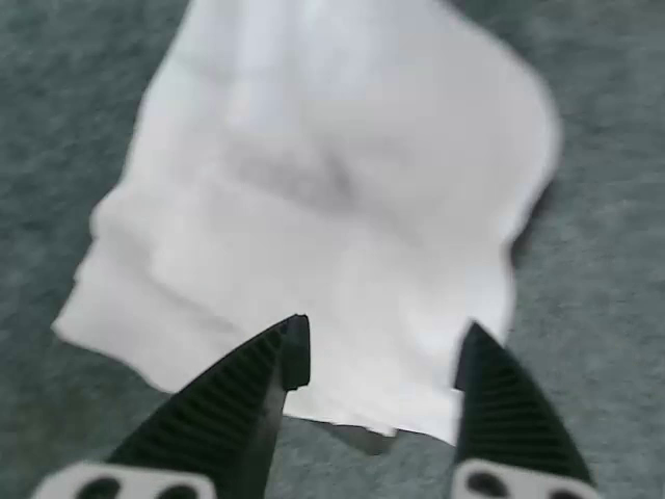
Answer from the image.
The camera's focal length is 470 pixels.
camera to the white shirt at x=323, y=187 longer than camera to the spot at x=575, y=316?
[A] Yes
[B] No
B
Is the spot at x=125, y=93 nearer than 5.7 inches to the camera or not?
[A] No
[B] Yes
A
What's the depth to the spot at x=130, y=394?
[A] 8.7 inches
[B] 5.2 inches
A
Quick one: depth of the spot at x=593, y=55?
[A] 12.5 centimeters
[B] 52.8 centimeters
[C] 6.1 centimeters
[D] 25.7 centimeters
D
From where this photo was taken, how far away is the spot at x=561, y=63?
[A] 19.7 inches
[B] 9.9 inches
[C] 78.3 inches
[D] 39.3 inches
B
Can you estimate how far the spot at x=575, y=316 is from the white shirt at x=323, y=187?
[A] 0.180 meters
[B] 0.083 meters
A
